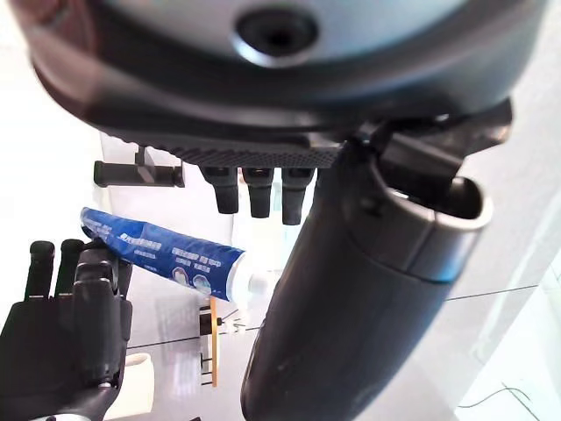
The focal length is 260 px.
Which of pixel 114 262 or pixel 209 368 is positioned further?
pixel 209 368

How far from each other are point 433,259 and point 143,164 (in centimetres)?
64.4

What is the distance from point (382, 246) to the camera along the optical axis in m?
0.058

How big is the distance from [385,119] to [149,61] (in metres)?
0.043

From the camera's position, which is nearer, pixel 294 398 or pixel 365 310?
pixel 365 310

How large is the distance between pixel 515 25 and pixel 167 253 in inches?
7.23

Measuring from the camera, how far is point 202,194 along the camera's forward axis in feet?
2.383

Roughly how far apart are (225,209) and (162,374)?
1.103 m

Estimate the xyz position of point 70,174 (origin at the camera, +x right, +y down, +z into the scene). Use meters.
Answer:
(-0.404, -0.093, 0.509)

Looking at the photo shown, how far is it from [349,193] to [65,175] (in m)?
0.620

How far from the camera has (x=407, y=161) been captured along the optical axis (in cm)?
5.4

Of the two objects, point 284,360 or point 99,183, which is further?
point 99,183

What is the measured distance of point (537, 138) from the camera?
0.836 metres

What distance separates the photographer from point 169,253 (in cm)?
17.6

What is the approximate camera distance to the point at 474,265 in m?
1.061

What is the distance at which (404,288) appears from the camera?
0.197ft

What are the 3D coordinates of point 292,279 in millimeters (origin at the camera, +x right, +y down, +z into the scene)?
(3, 17, 79)

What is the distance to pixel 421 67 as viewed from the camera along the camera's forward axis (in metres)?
0.042

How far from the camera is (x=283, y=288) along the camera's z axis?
8.3 centimetres

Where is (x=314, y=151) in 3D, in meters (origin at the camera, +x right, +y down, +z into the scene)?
(0.008, -0.017, 0.061)

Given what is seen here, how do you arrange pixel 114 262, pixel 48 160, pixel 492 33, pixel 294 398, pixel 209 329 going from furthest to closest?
pixel 209 329 → pixel 48 160 → pixel 114 262 → pixel 294 398 → pixel 492 33

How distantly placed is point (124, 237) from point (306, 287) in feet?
0.554

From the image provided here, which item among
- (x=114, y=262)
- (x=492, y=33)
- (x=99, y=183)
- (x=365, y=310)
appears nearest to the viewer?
(x=492, y=33)
